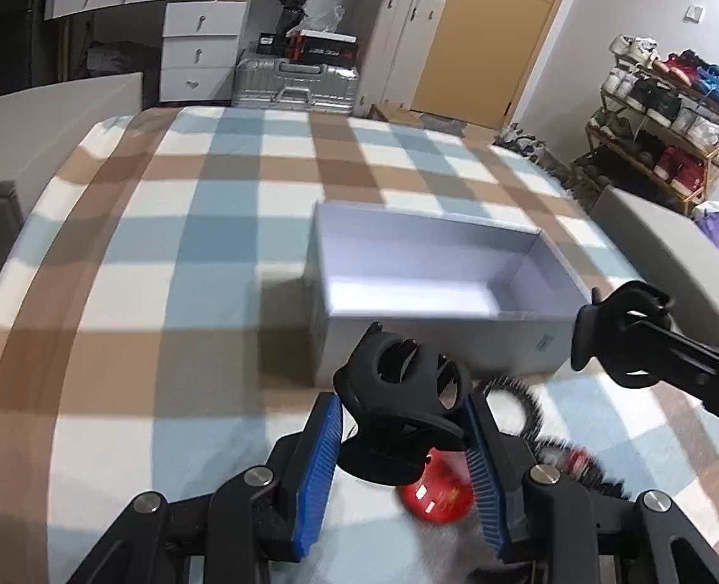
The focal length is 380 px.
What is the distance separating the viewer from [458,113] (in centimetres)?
221.6

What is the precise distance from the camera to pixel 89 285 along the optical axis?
22.5cm

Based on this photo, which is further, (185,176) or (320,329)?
(185,176)

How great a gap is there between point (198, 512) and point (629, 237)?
61.6 centimetres

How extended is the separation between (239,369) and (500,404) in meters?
0.163

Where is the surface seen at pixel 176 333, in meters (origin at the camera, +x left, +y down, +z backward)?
(0.114, 0.024, -0.218)

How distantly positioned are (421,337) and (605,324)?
91mm

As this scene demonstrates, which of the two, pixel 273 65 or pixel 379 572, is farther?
pixel 273 65

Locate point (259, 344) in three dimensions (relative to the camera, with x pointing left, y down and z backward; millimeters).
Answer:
(61, 31, -226)

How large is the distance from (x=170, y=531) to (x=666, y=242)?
0.617 meters

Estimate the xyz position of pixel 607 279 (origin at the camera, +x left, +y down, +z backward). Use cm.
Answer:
(-29.2, -1.8, -38.4)

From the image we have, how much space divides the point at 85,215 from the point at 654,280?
68.2cm

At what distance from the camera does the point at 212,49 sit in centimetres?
128.2

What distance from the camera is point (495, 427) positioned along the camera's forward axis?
9.3cm

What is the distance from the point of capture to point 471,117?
88.54 inches

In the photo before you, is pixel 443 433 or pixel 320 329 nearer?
pixel 443 433

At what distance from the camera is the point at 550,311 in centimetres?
26.5

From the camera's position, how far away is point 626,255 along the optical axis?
478mm

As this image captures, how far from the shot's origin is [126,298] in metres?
0.227

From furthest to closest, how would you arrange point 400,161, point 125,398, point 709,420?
point 400,161 > point 709,420 > point 125,398

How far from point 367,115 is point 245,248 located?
59.56 inches

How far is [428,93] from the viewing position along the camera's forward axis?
208.7 cm

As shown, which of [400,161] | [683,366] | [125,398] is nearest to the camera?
[683,366]
